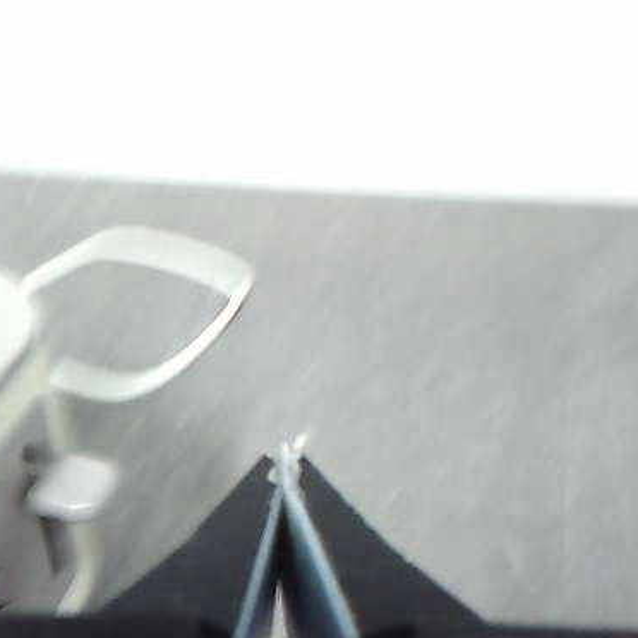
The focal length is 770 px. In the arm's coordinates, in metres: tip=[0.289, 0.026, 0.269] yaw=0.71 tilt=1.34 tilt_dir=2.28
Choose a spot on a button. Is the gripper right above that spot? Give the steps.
Button: pixel (74, 486)
Spot straight below the gripper: below the picture
Error right in the picture ≈ -0.084 m
Error up in the picture ≈ 0.113 m
Picture right, in the arm's axes = (cos(yaw), sin(yaw)) = (cos(0.71), sin(0.71)) = (0.758, 0.652)
Picture up, in the arm's axes = (-sin(yaw), cos(yaw)) = (-0.652, 0.758)
Move = error right × picture right + error up × picture up = -0.084 × (0.758, 0.652) + 0.113 × (-0.652, 0.758) = (-0.137, 0.031) m
New position = tip + move = (0.289, 0.026) + (-0.137, 0.031) = (0.152, 0.057) m
Length of the move = √((-0.137)² + 0.031²) = 0.140 m
Lined up (within 0.02 m)? 0.140 ≥ 0.02, so no
